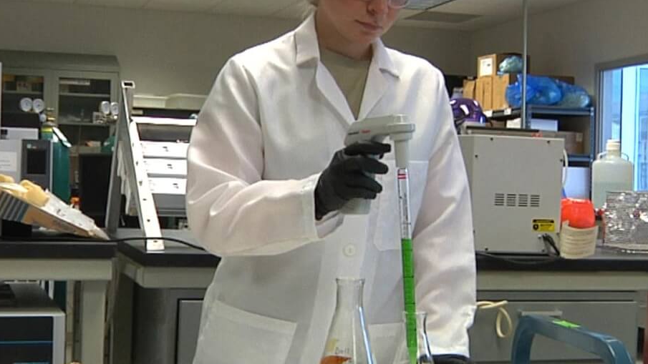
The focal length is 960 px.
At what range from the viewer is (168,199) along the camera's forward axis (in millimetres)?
2793

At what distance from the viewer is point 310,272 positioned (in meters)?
1.47

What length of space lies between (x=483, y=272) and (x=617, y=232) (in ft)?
2.06

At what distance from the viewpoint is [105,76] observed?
25.7 ft

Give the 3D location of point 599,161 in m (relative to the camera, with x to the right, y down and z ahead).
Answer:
(0.90, -0.07, 3.14)

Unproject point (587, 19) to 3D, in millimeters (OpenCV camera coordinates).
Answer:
(2016, -1243, 7354)

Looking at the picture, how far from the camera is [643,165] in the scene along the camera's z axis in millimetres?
7105

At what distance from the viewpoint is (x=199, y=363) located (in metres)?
1.53

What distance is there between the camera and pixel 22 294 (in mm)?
2334

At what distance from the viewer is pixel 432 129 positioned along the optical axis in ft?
5.18

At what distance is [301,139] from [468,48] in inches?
305

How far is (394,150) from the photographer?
1.22m

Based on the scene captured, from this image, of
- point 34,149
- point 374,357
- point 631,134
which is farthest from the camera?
point 631,134

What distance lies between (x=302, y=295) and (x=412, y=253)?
236 millimetres

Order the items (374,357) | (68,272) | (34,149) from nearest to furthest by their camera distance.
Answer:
1. (374,357)
2. (68,272)
3. (34,149)

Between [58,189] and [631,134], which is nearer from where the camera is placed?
[58,189]

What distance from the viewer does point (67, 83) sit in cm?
776

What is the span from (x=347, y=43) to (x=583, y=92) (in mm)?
5987

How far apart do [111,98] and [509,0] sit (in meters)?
3.25

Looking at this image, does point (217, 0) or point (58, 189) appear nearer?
point (58, 189)

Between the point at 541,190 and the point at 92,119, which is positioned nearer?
the point at 541,190

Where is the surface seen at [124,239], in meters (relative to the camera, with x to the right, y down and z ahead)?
(-0.52, 0.15, 2.52)

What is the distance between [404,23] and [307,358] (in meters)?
7.43
